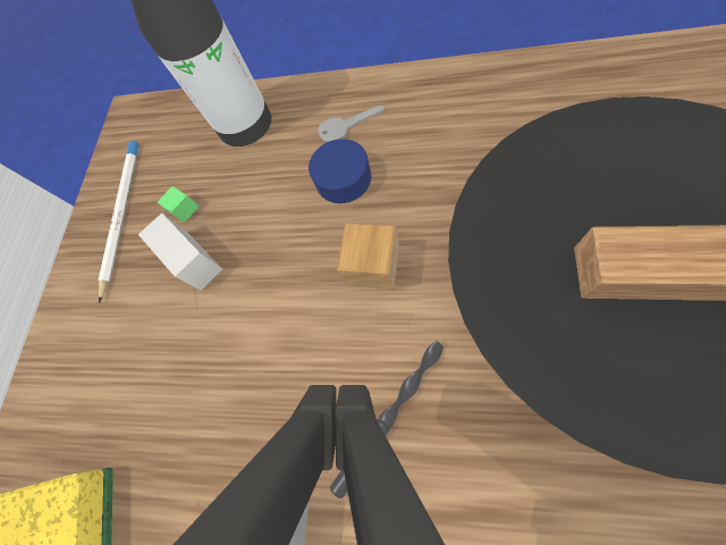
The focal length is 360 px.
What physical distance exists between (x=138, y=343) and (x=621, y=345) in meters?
0.30

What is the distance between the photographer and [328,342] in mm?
230

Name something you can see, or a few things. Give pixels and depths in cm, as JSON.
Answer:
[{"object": "plate", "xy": [599, 349], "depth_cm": 19.9}, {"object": "block", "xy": [369, 256], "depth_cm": 21.2}, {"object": "cube", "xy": [178, 203], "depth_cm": 26.8}, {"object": "cylinder", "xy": [340, 170], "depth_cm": 25.0}, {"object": "key", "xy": [342, 126], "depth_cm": 28.6}]

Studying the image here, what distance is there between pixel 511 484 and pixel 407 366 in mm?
78

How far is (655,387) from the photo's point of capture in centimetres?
18.7

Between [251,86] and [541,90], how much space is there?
0.22m

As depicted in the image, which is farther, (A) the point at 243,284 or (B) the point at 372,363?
(A) the point at 243,284

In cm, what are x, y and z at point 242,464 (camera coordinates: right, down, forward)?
(-7.0, 11.2, 21.2)

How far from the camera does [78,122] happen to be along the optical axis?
5.619 feet

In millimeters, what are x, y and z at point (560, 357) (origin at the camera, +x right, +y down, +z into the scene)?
(107, 46, 197)

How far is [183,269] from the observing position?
23.3cm

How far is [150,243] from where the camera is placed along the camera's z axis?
0.799 ft

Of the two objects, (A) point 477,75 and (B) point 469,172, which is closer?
(B) point 469,172

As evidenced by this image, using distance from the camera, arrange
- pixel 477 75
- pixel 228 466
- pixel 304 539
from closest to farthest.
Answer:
pixel 304 539 < pixel 228 466 < pixel 477 75

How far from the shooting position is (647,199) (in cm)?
22.5

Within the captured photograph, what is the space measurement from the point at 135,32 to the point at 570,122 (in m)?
2.41

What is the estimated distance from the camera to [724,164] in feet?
0.71

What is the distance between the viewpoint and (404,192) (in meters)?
0.26
